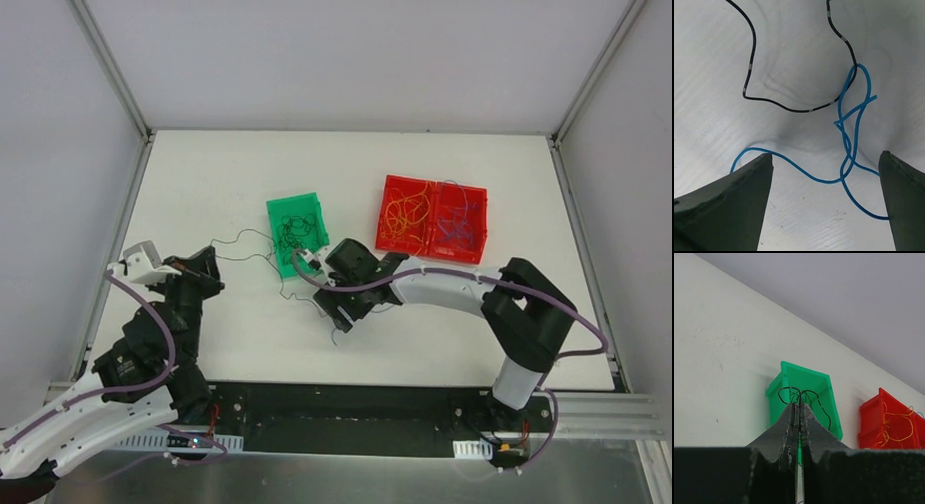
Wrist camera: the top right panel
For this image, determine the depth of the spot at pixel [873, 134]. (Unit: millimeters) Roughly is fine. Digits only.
144
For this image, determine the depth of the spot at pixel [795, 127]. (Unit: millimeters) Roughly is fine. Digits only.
153
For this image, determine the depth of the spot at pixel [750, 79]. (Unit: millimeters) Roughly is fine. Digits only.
145
